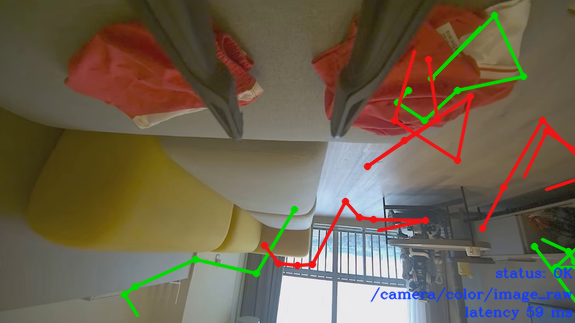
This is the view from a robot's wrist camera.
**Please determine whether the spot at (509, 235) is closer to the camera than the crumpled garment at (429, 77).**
no

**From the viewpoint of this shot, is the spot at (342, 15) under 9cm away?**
no

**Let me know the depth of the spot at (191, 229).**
114.3cm

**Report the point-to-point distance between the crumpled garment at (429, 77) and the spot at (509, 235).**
258.9cm

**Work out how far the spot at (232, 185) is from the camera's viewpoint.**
102.0cm

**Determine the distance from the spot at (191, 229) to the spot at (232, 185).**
35.6cm

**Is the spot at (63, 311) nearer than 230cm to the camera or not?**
yes

